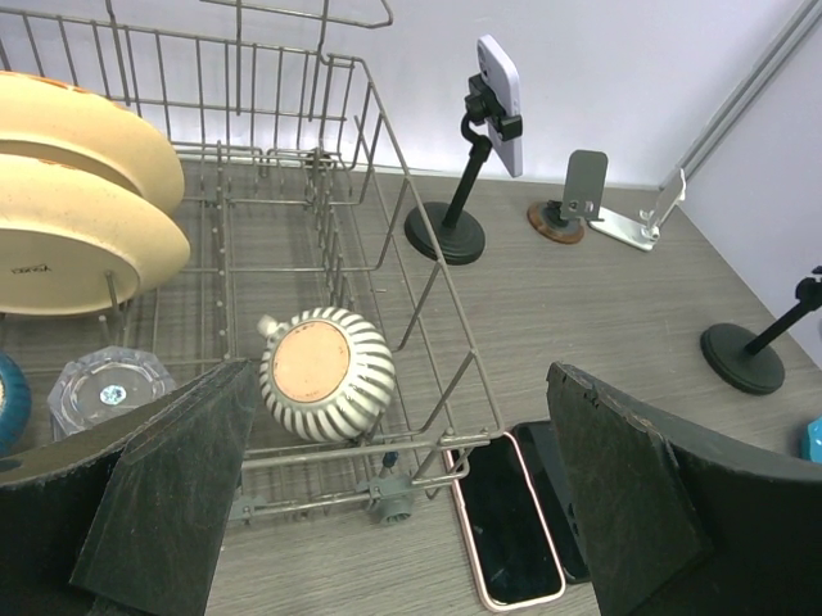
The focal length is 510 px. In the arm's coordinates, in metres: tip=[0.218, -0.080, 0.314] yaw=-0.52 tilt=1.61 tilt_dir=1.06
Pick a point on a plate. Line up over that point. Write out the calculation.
Plate: at (53, 121)
Spot straight below the gripper: (297, 604)
Gap right in the picture ≈ -0.217 m
Gap up in the picture ≈ 0.239 m
Picture right, in the arm's axes = (cos(yaw), sin(yaw)) = (cos(-0.52), sin(-0.52)) = (0.868, -0.497)
Picture up, in the arm's axes = (-sin(yaw), cos(yaw)) = (0.497, 0.868)
Move = gap right × picture right + gap up × picture up = -0.217 × (0.868, -0.497) + 0.239 × (0.497, 0.868) = (-0.070, 0.315) m
Target = tip + move = (0.218, -0.080) + (-0.070, 0.315) = (0.148, 0.235) m
Length of the move = √((-0.070)² + 0.315²) = 0.323 m
Already lined up (within 0.02 m)? 0.323 ≥ 0.02, so no
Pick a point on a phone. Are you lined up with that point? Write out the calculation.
Phone: at (511, 555)
Spot straight below the gripper: (297, 604)
Gap right in the picture ≈ 0.171 m
Gap up in the picture ≈ 0.042 m
Picture right, in the arm's axes = (cos(yaw), sin(yaw)) = (cos(-0.52), sin(-0.52)) = (0.868, -0.497)
Picture up, in the arm's axes = (-sin(yaw), cos(yaw)) = (0.497, 0.868)
Move = gap right × picture right + gap up × picture up = 0.171 × (0.868, -0.497) + 0.042 × (0.497, 0.868) = (0.169, -0.049) m
Target = tip + move = (0.218, -0.080) + (0.169, -0.049) = (0.387, -0.129) m
Length of the move = √(0.169² + (-0.049)²) = 0.176 m
Lined up (within 0.02 m)? 0.176 ≥ 0.02, so no
